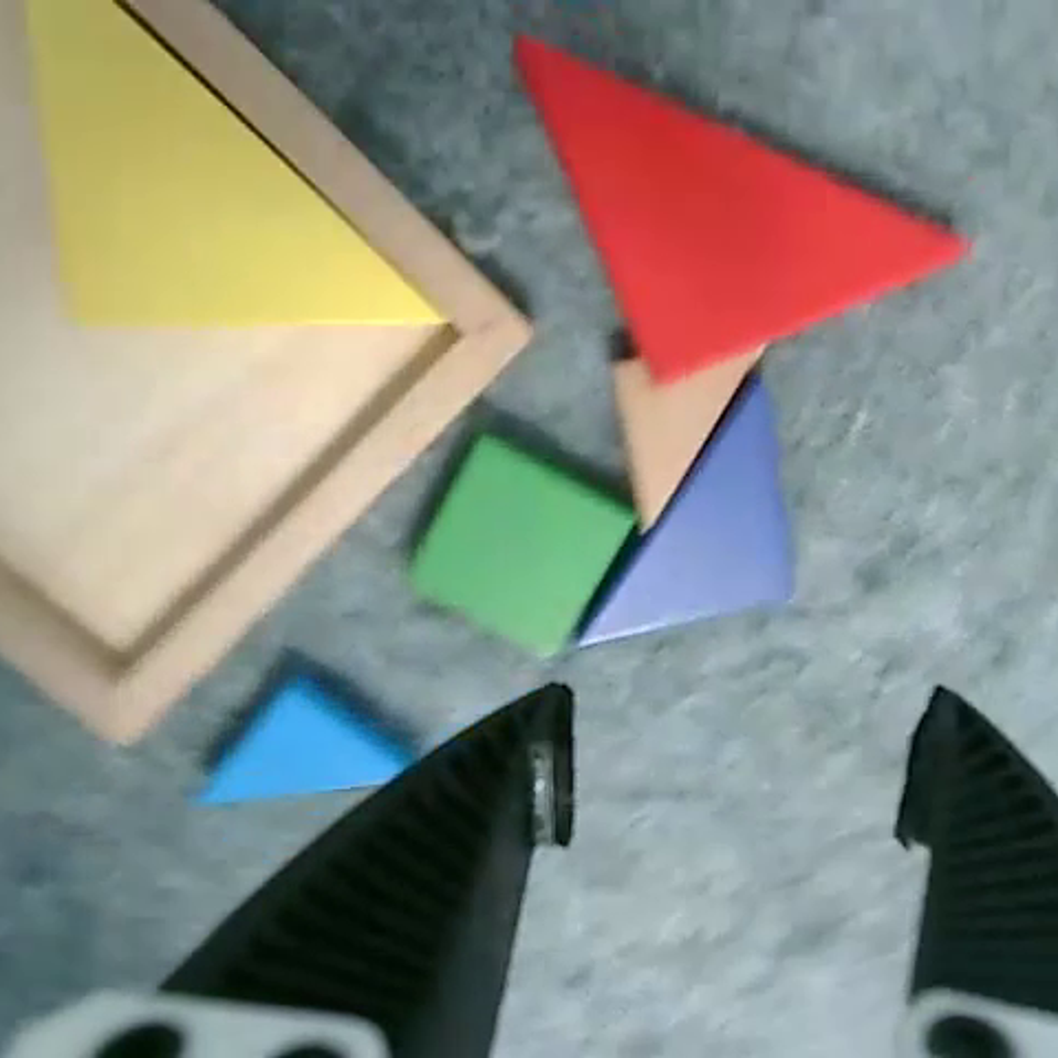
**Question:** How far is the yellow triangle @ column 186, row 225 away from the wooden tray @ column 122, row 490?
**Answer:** Approx. 5.5 cm

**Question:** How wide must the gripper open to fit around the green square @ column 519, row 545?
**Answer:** Approx. 3.6 cm

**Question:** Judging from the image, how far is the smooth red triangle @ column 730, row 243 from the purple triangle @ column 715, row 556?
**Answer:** Approx. 6.2 cm

